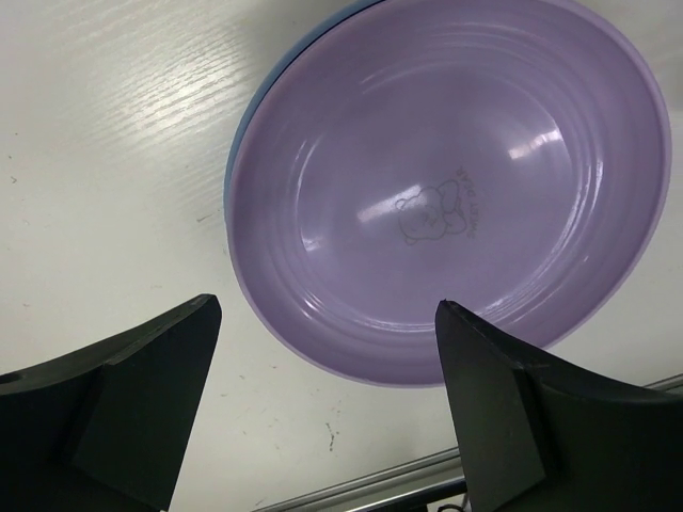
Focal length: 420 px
Q1. is the lilac plate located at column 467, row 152 more right than the gripper fingers
Yes or no?
A1. Yes.

Q2. Can you tell how far the lilac plate is from the camera? I need it in millimetres.
A2. I'd estimate 199 mm.

